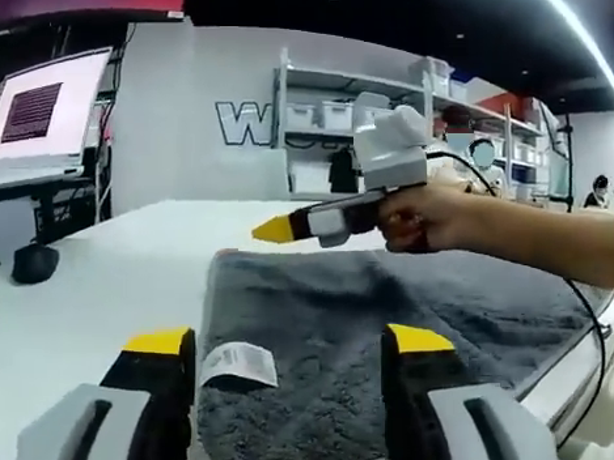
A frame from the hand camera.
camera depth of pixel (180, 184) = 248.8 centimeters
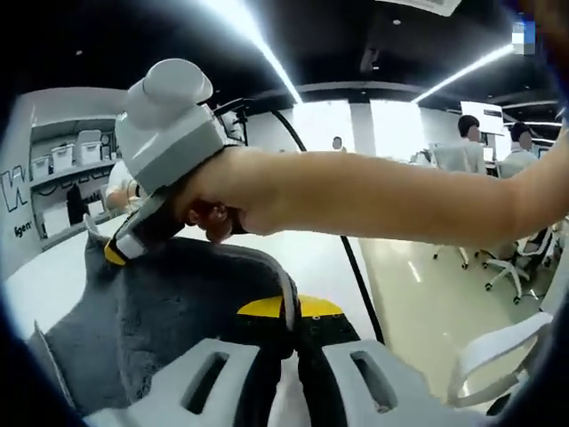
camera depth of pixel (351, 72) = 340.6 centimeters
